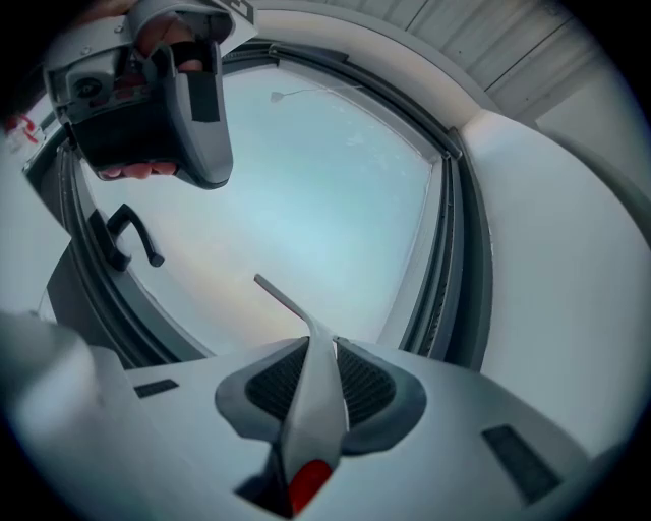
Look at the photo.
What distance separates the spot at (404, 337) from the camera? It's 16.7 cm away.
Estimate depth: the spot at (450, 312). Maybe 14.9 cm.
How far apart, point to point, are the spot at (426, 235) and the spot at (348, 290)? Close to 18.7 cm.
Which of the spot at (329, 276) and the spot at (426, 235) is at the greater distance from the camera? Probably the spot at (426, 235).
Is the spot at (348, 290) located more distant from the camera compared to the spot at (215, 164)? Yes
What depth does the camera see the spot at (310, 254) at? It's roughly 20.8 cm from the lens.
